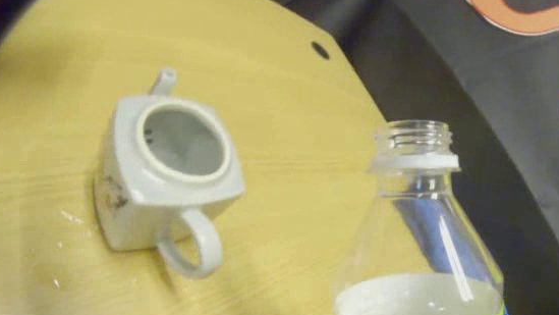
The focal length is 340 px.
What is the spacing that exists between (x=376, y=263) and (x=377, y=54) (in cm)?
79.0

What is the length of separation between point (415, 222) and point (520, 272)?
0.57 m

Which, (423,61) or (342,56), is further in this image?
(342,56)

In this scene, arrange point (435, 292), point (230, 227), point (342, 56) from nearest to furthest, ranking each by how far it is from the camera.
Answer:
point (435, 292) → point (230, 227) → point (342, 56)

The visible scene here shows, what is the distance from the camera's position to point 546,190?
0.45 metres

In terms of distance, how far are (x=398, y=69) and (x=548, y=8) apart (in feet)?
1.40

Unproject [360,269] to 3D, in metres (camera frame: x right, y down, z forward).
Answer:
(0.024, 0.039, 0.093)

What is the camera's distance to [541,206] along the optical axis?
1.465ft

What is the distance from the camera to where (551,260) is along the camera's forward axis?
40.6 centimetres

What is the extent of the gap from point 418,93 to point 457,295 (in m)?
0.69

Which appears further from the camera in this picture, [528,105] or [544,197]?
[528,105]

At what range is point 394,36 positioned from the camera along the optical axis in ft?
2.49

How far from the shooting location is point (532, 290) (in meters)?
0.42

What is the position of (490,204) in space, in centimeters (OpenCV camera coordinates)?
(39.4, 9.1, 51.4)

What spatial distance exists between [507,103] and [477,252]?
62.3 cm

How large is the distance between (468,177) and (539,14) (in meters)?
0.52

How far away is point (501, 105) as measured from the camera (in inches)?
21.58

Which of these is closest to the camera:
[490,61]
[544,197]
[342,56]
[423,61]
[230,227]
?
[230,227]

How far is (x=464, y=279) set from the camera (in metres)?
0.08

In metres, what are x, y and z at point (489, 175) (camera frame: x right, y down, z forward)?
(0.395, 0.027, 0.528)

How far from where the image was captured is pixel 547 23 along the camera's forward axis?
0.52 metres

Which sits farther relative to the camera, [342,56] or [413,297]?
[342,56]

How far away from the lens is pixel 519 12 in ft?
1.88
